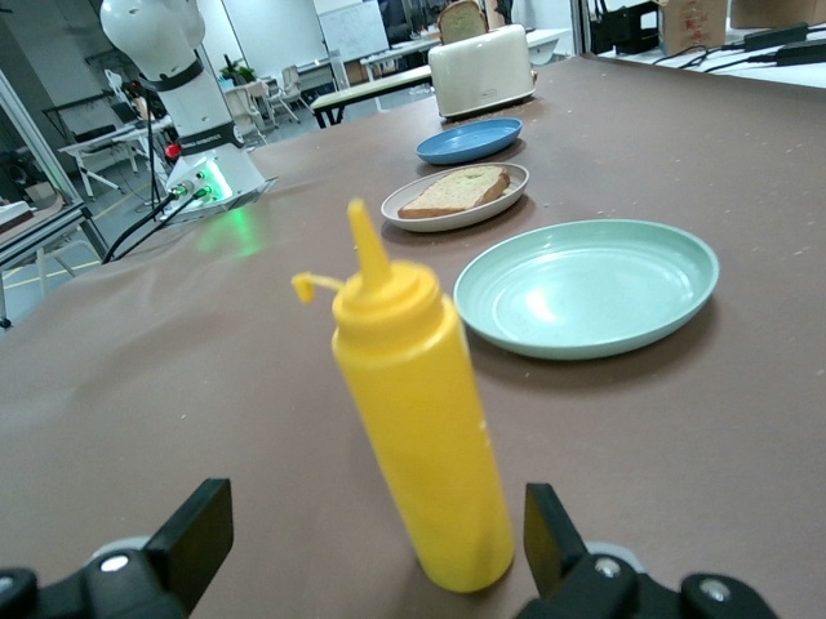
> Is the mint green plate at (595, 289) or the yellow squeeze bottle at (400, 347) nearer my end effector?
the yellow squeeze bottle
